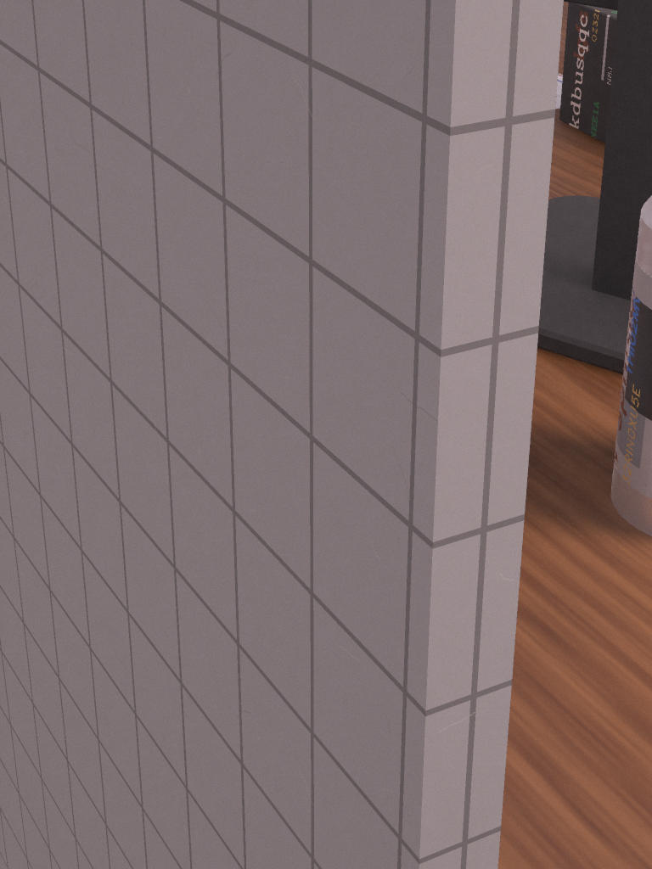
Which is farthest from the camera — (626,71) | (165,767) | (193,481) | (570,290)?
(570,290)

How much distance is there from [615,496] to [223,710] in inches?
8.83

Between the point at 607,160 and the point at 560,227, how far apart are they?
0.105 meters

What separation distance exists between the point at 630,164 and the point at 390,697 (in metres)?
0.438

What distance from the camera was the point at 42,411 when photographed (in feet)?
1.586

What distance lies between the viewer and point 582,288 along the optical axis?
72.7 centimetres

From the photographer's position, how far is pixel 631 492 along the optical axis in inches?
21.91

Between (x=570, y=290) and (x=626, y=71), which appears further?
(x=570, y=290)

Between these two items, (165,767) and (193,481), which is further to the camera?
(165,767)

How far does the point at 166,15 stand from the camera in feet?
1.063

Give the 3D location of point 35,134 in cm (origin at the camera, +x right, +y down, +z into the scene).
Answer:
(-8.0, -8.3, 42.4)

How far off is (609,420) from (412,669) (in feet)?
1.170

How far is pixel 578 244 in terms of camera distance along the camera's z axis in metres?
0.775

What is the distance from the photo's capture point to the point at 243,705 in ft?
1.255

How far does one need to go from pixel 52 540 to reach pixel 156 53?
220mm

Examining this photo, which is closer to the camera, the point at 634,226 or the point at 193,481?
the point at 193,481

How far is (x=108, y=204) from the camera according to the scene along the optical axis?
0.384 metres

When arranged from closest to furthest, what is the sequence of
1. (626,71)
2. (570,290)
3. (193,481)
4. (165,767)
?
(193,481)
(165,767)
(626,71)
(570,290)

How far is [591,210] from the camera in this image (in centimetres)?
81.9

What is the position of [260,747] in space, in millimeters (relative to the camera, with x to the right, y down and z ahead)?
(-16, 77, 379)

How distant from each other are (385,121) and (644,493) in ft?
1.056

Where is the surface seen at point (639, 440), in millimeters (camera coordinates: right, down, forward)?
(112, 2, 545)

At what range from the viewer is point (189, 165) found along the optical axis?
0.332 metres
